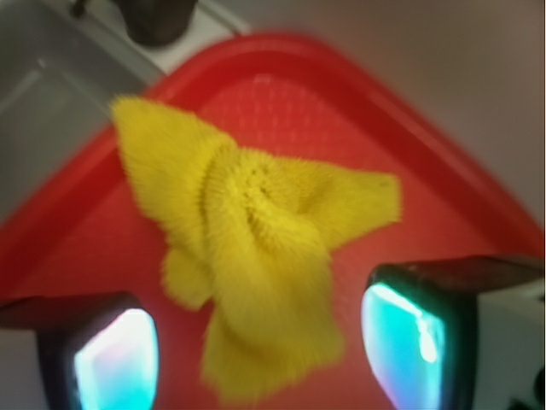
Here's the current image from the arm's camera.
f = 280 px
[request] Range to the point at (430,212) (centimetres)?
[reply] 13.3 cm
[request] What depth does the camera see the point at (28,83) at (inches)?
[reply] 7.2 in
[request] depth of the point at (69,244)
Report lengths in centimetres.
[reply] 11.7 cm
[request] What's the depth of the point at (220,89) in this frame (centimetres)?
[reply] 13.8 cm
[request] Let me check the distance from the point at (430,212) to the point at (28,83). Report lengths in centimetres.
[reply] 26.7 cm
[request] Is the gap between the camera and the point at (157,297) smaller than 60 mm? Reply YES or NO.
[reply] NO
